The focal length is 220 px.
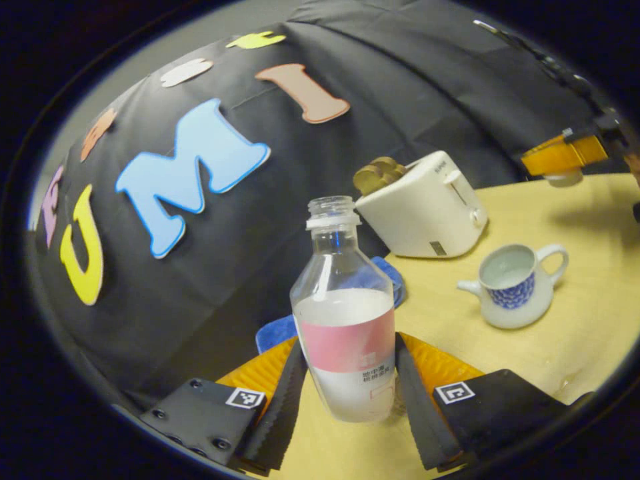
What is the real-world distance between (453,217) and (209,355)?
0.64 metres

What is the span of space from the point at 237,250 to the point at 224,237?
39 mm

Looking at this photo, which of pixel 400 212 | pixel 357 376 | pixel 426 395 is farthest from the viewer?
pixel 400 212

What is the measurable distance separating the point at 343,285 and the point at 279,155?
1.361 ft

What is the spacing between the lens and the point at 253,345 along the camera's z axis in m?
0.44

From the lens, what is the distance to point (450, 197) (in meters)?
0.29

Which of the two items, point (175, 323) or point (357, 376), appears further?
point (175, 323)

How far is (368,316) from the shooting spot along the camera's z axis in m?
0.09

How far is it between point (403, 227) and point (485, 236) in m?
0.17

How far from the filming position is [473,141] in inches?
18.41

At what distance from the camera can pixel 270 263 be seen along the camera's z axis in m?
0.43

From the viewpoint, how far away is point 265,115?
0.40 meters

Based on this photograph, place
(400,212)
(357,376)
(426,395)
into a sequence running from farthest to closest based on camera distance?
(400,212), (357,376), (426,395)

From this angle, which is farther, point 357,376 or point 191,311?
point 191,311

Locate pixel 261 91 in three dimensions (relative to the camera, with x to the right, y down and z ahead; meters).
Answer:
(-0.155, -0.407, 0.386)

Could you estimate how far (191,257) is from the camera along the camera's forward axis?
1.269 ft

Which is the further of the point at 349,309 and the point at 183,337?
the point at 183,337

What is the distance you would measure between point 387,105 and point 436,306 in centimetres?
57.0

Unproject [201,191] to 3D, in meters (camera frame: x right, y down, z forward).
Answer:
(-0.252, -0.116, 0.388)

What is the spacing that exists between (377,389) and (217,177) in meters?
0.47

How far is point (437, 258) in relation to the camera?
0.39m

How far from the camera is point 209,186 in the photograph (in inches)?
15.47

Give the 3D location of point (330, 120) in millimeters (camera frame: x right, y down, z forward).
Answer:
(16, -325, 437)
